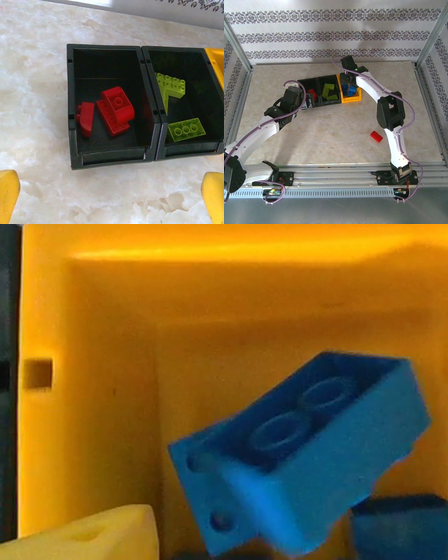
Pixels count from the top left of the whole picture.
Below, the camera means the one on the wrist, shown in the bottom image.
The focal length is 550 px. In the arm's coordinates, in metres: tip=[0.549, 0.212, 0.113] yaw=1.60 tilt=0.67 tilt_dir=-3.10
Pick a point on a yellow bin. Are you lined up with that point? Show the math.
Yellow bin: pixel (275, 286)
Spot straight below the gripper: (307, 517)
Offset right in the image ≈ -0.008 m
Offset up in the image ≈ 0.057 m
Image right, in the arm's axes = (cos(yaw), sin(yaw)) = (cos(1.60), sin(1.60)) = (-0.029, 1.000)
Image up, in the arm's axes = (-sin(yaw), cos(yaw)) = (-1.000, -0.029)
Move = offset right · image right + offset up · image up = -0.008 · (-0.029, 1.000) + 0.057 · (-1.000, -0.029) = (-0.057, -0.010) m
Target = tip + move = (0.549, 0.212) + (-0.057, -0.010) = (0.492, 0.202) m
Distance to move = √((-0.057)² + (-0.010)²) = 0.058 m
Lined up (within 0.02 m)? 0.058 ≥ 0.02, so no
